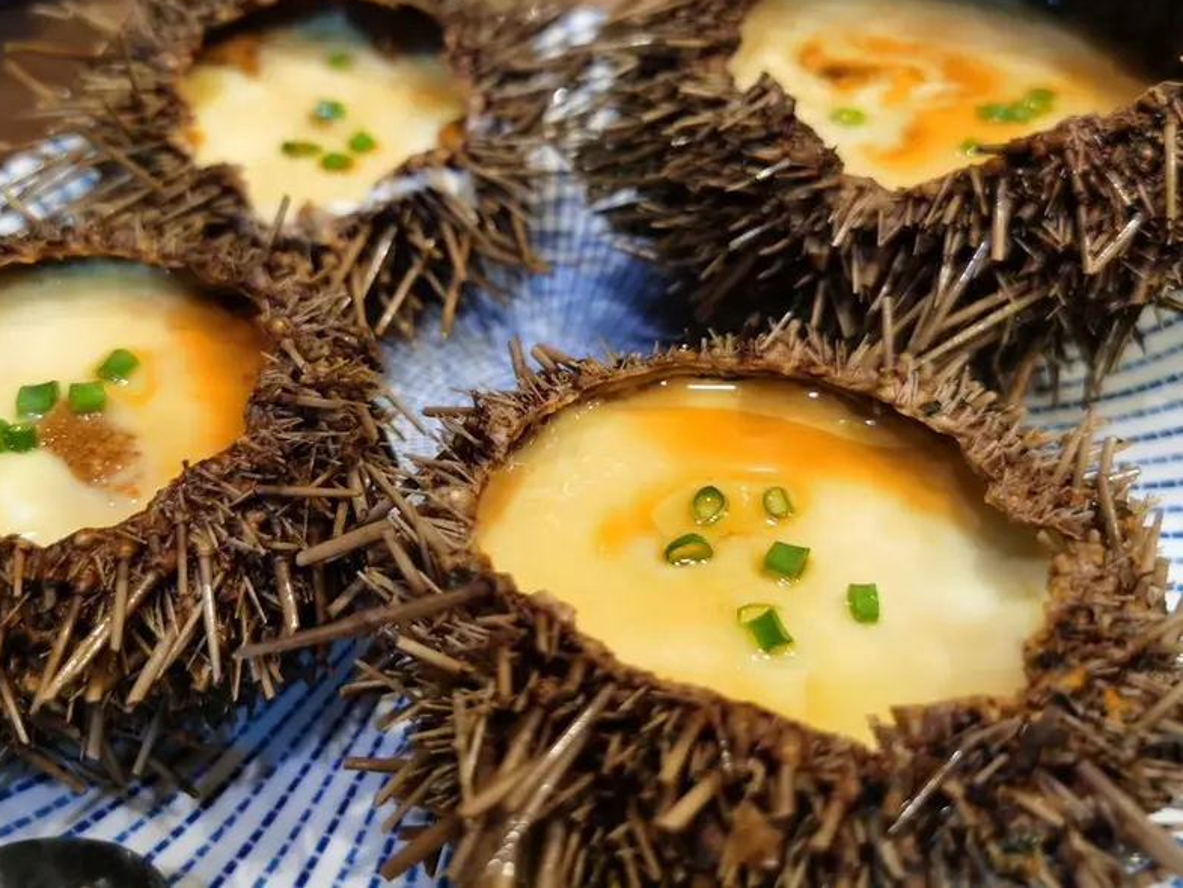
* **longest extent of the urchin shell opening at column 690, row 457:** 0.066 metres
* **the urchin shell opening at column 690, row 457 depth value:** 0.235 metres
